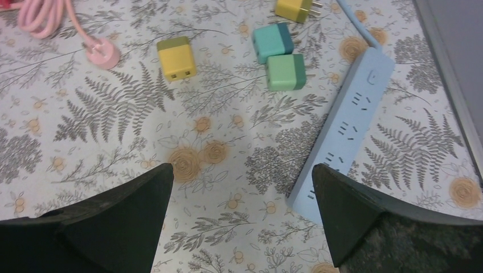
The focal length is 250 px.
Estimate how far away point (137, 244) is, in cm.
10.2
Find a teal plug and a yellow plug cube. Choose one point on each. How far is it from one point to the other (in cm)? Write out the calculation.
Teal plug: pixel (272, 39), depth ≈ 31.2 cm
Yellow plug cube: pixel (175, 52), depth ≈ 30.2 cm
Gap across the image ≈ 12.3 cm
Depth gap = 31.2 - 30.2 = 1.0 cm
Total distance = √(gap across the image² + depth gap²) = √(12.3² + 1.0²) = 12.3 cm
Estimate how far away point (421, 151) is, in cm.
32.4
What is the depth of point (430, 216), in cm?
7.4
